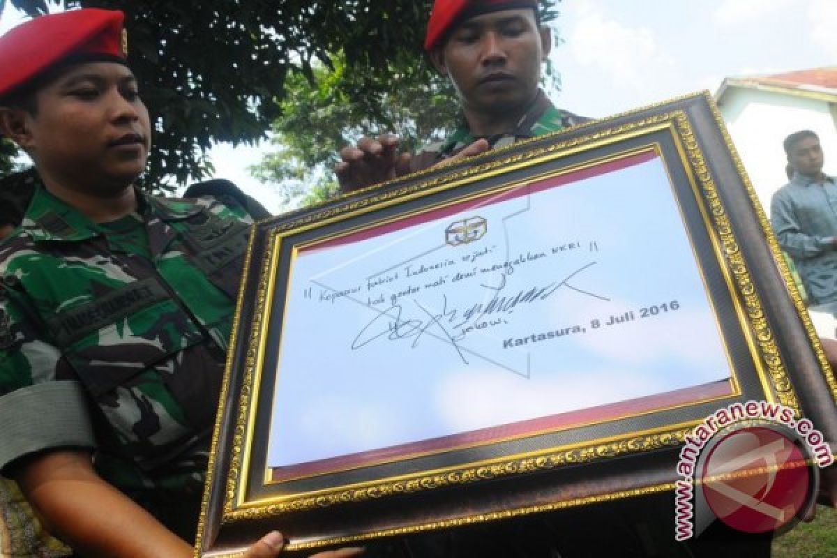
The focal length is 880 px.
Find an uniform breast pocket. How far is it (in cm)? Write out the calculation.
Pixel: (124, 335)
Endpoints: (63, 351), (185, 314)
Size in the image = √((185 − 63)² + (351 − 314)²) = 127 px
Actual size ≈ 14.0 cm
Distance from the camera = focal length × actual size / size in the image = 880 × 14.0 / 127 = 97.0 cm
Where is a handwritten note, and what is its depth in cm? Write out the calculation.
Pixel: (492, 317)
Endpoints: (277, 374), (693, 264)
Size in the image = √((693 − 277)² + (374 − 264)²) = 430 px
Actual size ≈ 40.0 cm
Distance from the camera = focal length × actual size / size in the image = 880 × 40.0 / 430 = 81.9 cm
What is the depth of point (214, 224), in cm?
115.3
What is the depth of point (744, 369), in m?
0.704
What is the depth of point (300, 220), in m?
0.988
